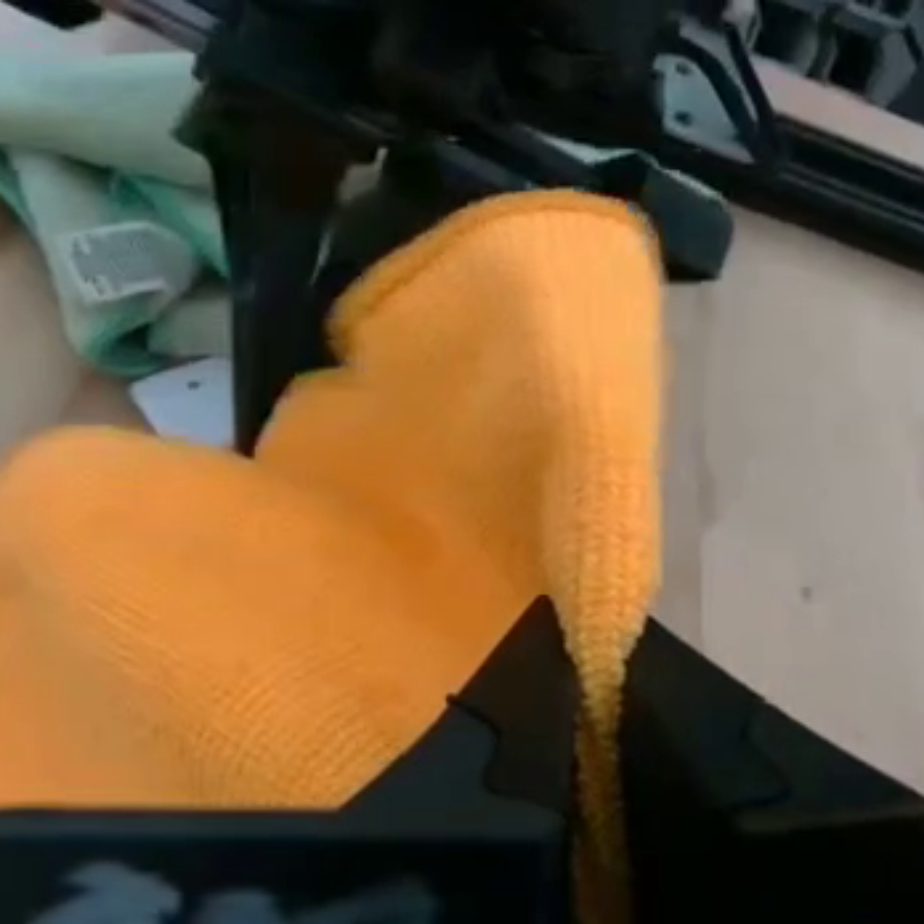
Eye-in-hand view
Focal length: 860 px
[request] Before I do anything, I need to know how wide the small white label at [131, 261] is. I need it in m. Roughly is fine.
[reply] about 0.04 metres
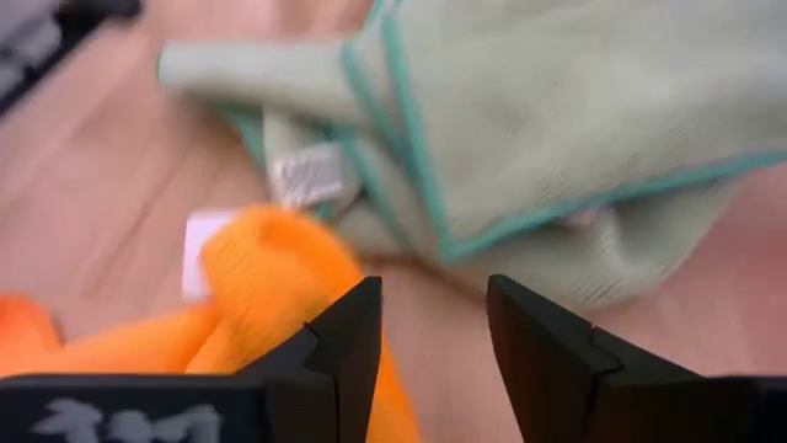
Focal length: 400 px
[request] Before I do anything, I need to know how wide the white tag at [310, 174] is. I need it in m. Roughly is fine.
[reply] about 0.03 metres
